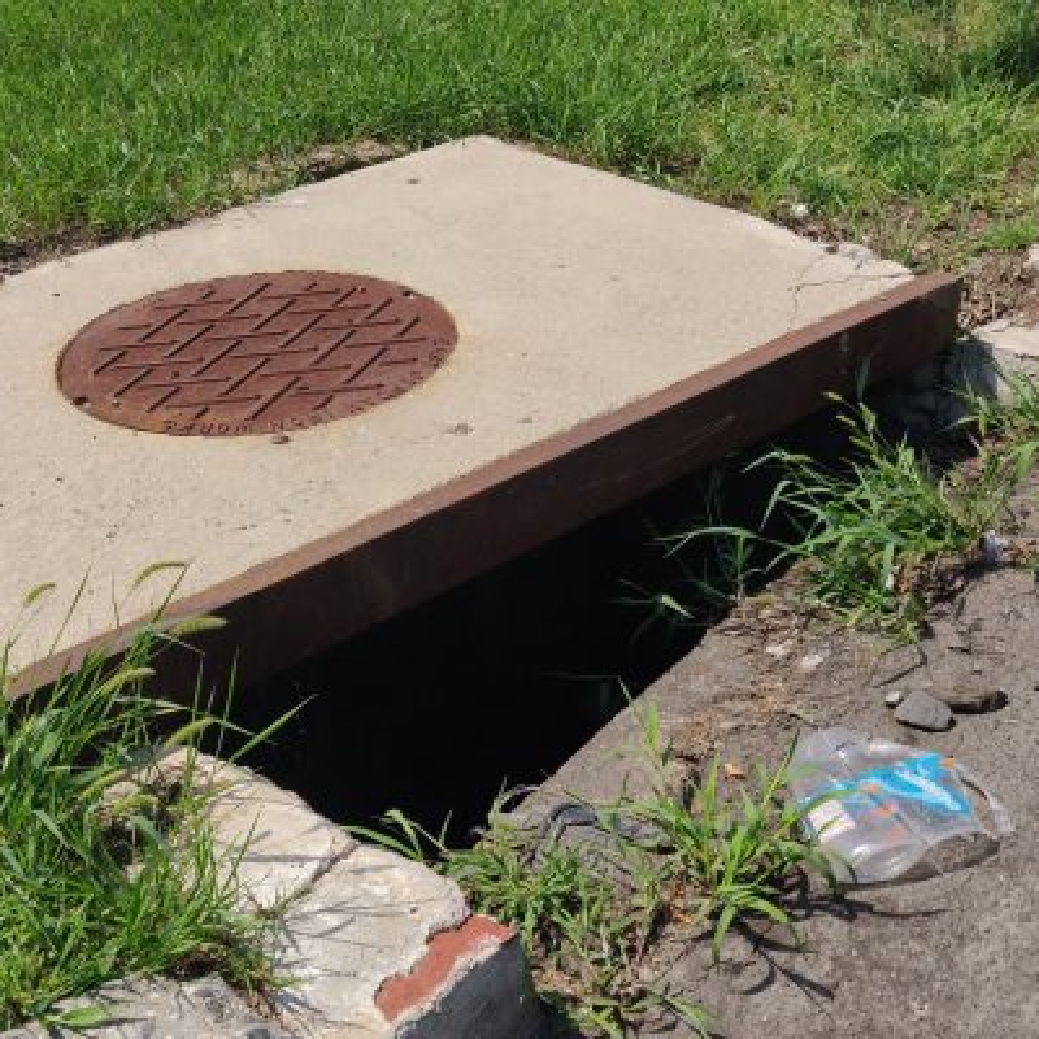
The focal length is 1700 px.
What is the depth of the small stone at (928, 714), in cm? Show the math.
Opposite edges: (897, 703), (954, 724)
Actual size ≈ 9.8 cm
Size in pixels = √((954 − 897)² + (724 − 703)²) = 61 px
Depth = focal length × actual size / size in pixels = 1700 × 9.8 / 61 = 273.1 cm
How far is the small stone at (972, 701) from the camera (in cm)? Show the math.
Opposite edges: (937, 697), (1008, 695)
Actual size ≈ 11.6 cm
Size in pixels = √((1008 − 937)² + (697 − 695)²) = 71 px
Depth = focal length × actual size / size in pixels = 1700 × 11.6 / 71 = 277.7 cm
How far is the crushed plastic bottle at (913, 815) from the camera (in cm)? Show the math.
Opposite edges: (794, 803), (1001, 804)
Actual size ≈ 30.5 cm
Size in pixels = √((1001 − 794)² + (804 − 803)²) = 207 px
Depth = focal length × actual size / size in pixels = 1700 × 30.5 / 207 = 250.5 cm
